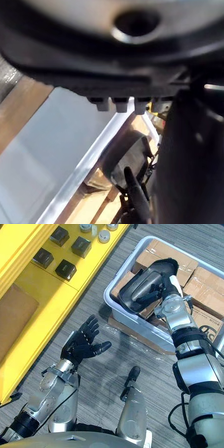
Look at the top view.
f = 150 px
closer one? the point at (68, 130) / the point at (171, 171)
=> point at (171, 171)
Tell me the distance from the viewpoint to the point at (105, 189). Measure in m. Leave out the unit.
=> 0.44
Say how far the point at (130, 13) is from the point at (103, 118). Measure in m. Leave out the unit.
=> 0.32
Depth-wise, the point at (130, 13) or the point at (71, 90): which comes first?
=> point at (130, 13)
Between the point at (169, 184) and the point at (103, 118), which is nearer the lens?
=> point at (169, 184)
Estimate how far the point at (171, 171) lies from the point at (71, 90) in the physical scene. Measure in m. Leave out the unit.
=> 0.05
